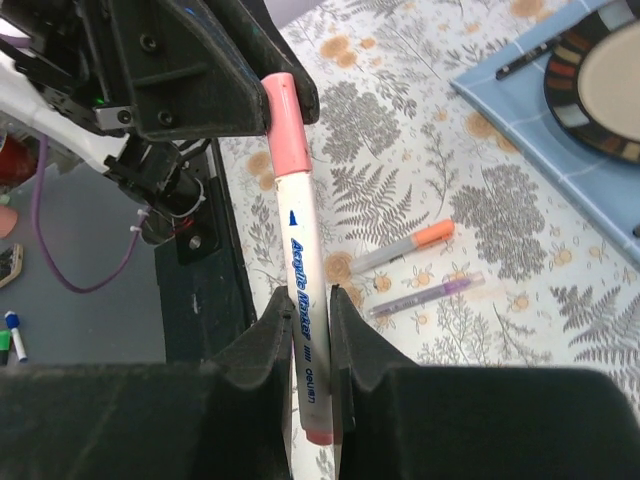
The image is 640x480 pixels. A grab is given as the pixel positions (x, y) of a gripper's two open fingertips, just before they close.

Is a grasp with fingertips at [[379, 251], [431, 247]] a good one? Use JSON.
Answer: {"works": false, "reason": "too_narrow"}

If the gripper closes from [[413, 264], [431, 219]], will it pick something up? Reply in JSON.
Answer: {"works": true}

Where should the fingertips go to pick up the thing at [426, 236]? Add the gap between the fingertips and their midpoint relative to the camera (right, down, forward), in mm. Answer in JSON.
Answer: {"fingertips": [[397, 236], [408, 264]], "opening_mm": 36, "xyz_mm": [89, 6, 427]}

